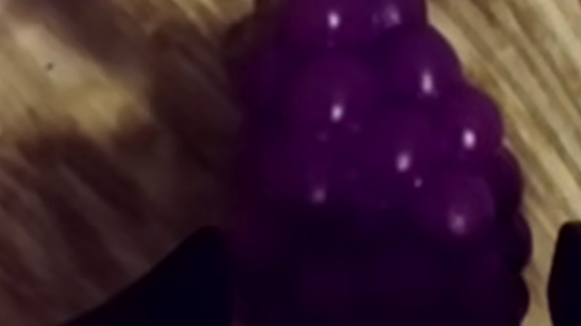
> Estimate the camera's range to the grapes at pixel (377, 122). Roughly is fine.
The grapes at pixel (377, 122) sits about 11 cm away.
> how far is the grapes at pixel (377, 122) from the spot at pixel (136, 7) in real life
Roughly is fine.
Approximately 7 cm.
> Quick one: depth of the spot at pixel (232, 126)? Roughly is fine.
The camera is 16 cm from the spot at pixel (232, 126).
